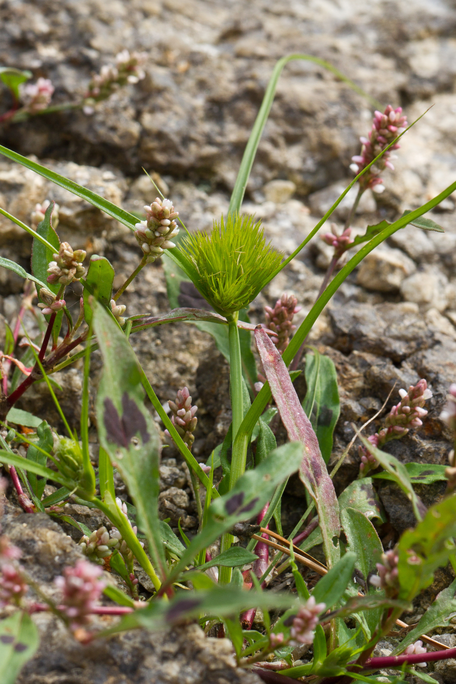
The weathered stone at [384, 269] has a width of 0.015 metres.
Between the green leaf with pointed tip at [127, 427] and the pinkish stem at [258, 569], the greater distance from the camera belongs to the pinkish stem.
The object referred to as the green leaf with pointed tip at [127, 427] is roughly 0.053 metres long.
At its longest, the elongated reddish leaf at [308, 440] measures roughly 0.052 metres.
